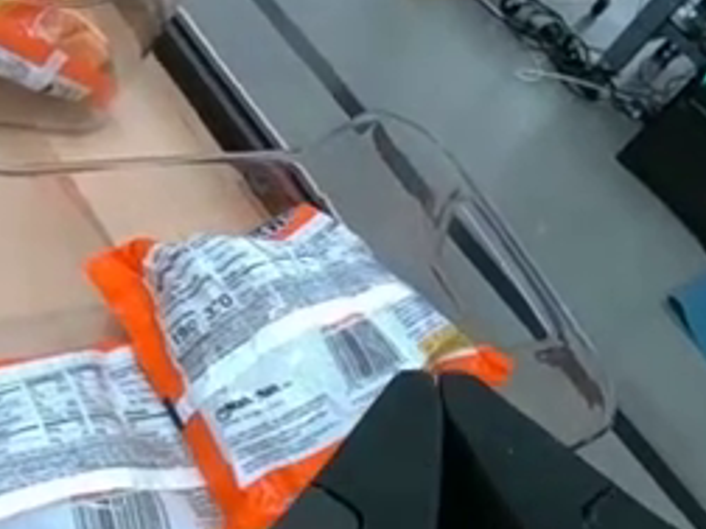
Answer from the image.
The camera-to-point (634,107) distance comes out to 302 centimetres.
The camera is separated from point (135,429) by 33 centimetres.
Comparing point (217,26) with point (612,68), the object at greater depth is point (612,68).
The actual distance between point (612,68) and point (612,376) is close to 135 centimetres.
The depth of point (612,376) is 207 centimetres.
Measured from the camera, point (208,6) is 223 centimetres away.
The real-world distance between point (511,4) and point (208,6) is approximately 126 centimetres.
